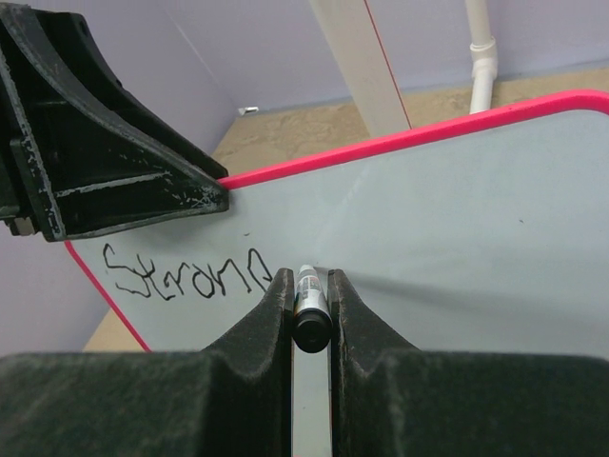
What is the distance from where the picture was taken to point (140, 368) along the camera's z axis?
3.4 centimetres

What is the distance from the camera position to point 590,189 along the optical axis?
16.2 cm

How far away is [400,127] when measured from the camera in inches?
9.39

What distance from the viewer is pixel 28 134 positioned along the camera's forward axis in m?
0.176

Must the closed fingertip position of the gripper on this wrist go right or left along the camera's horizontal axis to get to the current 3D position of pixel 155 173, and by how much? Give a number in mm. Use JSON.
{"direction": "left", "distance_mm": 75}

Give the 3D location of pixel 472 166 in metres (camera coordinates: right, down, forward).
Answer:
(0.072, -0.027, 0.174)

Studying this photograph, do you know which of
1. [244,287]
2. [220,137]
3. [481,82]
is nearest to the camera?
[244,287]

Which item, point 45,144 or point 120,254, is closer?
point 45,144

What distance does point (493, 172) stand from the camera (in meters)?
0.172

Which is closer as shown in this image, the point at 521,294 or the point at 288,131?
the point at 521,294

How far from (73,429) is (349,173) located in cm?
17.5

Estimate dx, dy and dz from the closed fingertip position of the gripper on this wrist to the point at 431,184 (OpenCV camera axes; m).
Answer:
(0.055, -0.048, 0.037)

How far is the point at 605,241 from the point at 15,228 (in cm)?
25.9

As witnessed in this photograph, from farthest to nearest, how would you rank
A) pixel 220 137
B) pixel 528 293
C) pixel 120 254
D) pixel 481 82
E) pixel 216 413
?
pixel 220 137
pixel 481 82
pixel 120 254
pixel 528 293
pixel 216 413

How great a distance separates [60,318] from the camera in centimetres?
66.1

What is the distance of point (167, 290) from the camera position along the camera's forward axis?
29.4cm

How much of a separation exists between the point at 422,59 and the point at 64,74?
58.0 centimetres

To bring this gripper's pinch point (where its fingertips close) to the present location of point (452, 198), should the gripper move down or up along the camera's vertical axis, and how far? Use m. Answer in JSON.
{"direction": "up", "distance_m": 0.042}

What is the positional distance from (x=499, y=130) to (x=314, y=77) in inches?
25.68

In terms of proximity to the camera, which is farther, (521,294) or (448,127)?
(521,294)

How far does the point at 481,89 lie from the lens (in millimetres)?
546

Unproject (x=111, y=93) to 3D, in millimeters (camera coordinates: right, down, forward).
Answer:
(-102, -71, 221)

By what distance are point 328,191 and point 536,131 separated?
0.094 meters

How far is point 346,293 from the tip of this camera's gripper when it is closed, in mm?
35

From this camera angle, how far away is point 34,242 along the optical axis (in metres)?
0.627

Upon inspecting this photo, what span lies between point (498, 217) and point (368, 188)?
60 mm

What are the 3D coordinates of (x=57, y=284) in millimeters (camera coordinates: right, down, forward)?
(-388, 88, 656)
